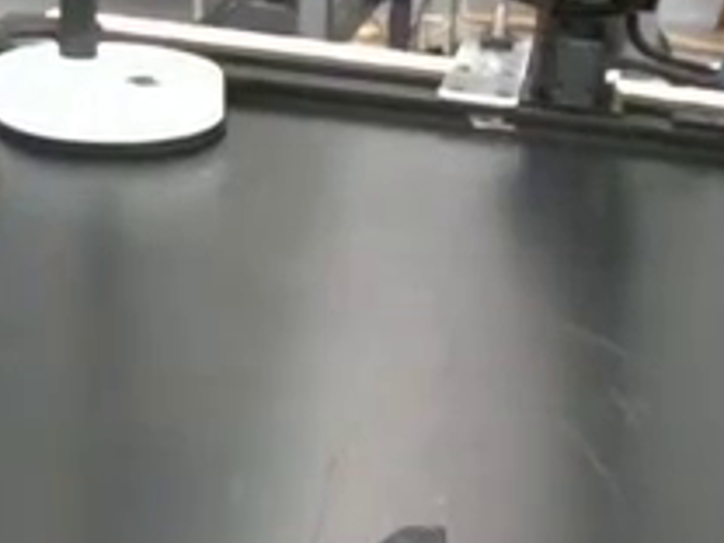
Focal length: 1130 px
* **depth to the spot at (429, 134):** 90.6 cm
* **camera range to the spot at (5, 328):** 57.7 cm
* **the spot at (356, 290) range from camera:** 62.7 cm
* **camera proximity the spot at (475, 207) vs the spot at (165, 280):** the spot at (165, 280)
